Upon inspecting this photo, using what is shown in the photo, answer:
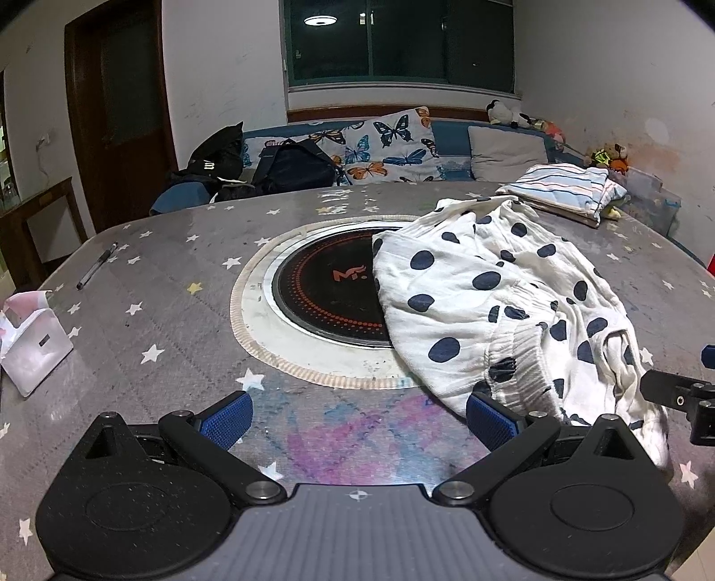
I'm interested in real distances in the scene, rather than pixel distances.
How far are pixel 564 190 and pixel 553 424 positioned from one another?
55.3 cm

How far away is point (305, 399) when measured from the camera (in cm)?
20.6

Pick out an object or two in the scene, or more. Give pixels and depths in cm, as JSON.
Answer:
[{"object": "folded striped cloth", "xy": [568, 190], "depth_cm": 47.1}, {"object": "white polka-dot garment", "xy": [492, 295], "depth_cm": 23.0}, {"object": "round black cooktop", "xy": [326, 291], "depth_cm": 31.8}, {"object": "star-printed table", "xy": [148, 322], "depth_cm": 27.8}]

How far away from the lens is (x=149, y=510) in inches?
1.75

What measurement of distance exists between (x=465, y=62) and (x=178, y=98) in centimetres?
232.4

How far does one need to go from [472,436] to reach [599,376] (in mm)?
104

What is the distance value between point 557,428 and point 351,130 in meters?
1.953

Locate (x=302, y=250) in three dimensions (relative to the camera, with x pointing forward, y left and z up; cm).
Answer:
(39.3, 7.0, 7.5)

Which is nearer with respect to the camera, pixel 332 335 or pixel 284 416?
pixel 284 416

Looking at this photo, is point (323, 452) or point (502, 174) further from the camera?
point (502, 174)

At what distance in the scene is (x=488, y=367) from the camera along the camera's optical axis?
0.600ft

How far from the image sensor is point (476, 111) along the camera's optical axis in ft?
6.813

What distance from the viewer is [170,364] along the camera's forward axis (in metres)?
0.232

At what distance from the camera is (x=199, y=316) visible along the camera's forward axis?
0.286 meters

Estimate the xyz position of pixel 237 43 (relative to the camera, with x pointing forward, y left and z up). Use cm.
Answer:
(141.0, 75.3, 164.2)

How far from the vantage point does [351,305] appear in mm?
295

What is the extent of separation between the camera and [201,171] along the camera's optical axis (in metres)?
1.379

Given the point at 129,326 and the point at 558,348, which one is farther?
the point at 129,326
